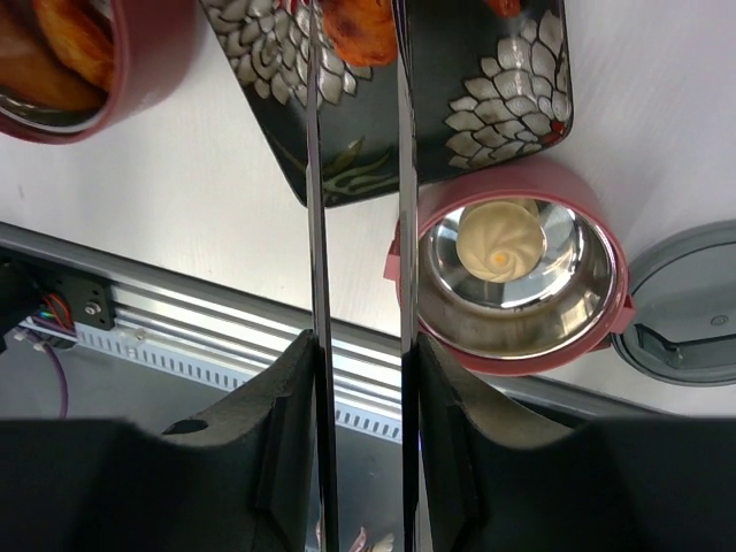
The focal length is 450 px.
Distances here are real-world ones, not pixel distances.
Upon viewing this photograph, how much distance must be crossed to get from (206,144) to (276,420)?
1.030ft

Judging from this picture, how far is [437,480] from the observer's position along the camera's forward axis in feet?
0.324

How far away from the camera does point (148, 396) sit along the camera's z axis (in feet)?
1.816

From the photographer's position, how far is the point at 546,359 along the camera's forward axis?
12.49 inches

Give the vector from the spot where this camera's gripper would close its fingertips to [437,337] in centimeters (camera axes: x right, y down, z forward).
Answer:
(5.0, 2.3, 18.8)

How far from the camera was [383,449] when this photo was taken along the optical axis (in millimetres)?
519

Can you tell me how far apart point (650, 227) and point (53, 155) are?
1.562ft

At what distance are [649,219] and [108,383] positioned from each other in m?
0.601

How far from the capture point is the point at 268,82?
0.294 m

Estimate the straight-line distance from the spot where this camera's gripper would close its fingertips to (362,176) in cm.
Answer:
19.1

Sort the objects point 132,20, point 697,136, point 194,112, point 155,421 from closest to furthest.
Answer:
point 132,20 → point 697,136 → point 194,112 → point 155,421

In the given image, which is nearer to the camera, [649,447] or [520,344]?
[649,447]

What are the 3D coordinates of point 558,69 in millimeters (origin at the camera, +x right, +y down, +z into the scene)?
(104, -118, 250)

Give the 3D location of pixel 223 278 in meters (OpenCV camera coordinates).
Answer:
(-0.139, -0.002, 0.420)

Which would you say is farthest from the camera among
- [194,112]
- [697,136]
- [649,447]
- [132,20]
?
[194,112]

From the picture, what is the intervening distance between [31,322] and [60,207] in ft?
0.625

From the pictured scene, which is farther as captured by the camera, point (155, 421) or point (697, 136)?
point (155, 421)

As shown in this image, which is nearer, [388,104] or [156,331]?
[388,104]

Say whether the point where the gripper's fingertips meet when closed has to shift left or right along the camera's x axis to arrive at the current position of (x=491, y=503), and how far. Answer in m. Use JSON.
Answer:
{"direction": "right", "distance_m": 0.017}

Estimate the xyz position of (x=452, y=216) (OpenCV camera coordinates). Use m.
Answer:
(0.057, -0.046, 0.323)

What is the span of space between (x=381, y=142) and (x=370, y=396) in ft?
0.887

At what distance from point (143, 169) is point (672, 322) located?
1.427ft

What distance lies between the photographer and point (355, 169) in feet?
1.038

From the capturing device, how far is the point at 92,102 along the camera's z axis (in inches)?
11.80

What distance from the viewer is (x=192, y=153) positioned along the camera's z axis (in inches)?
13.84

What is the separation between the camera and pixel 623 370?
38.8cm

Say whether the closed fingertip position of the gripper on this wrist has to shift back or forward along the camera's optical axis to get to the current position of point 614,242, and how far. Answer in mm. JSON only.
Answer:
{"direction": "forward", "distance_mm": 106}
